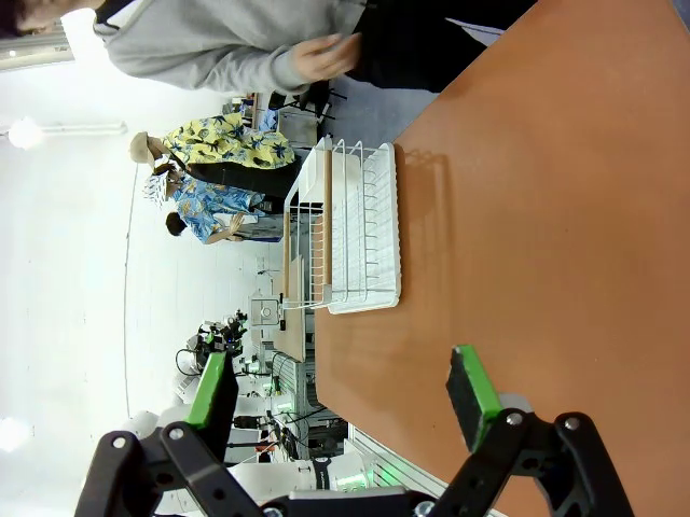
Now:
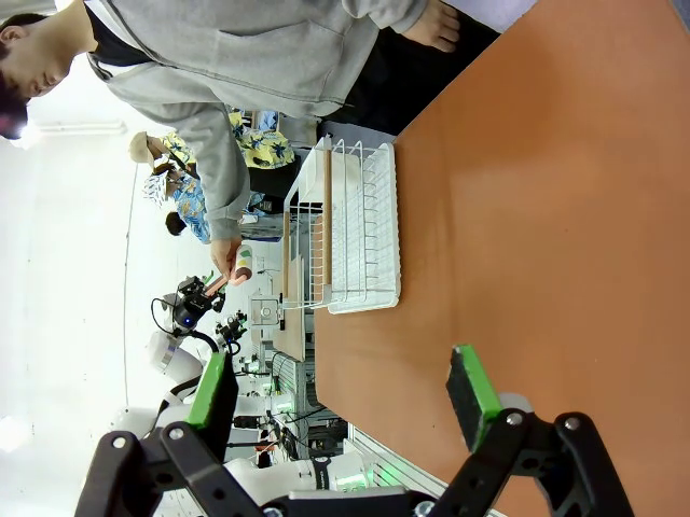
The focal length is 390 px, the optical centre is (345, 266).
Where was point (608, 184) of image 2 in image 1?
[607, 184]
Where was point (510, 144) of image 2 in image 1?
[510, 144]
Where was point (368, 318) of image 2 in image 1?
[368, 318]
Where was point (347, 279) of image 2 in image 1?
[347, 279]
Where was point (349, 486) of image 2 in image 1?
[350, 486]
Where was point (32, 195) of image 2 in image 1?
[33, 196]
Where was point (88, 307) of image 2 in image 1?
[89, 308]
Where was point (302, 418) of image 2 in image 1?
[302, 418]
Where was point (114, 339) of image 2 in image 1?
[115, 340]
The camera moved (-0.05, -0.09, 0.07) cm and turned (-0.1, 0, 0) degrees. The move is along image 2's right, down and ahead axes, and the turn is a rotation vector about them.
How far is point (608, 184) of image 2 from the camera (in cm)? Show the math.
In image 1: (607, 184)
Lens distortion: too large to triangulate
Estimated depth ≈ 29.6 cm
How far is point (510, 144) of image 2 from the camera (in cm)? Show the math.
In image 1: (510, 144)
Lens distortion: too large to triangulate
Estimated depth ≈ 42.7 cm
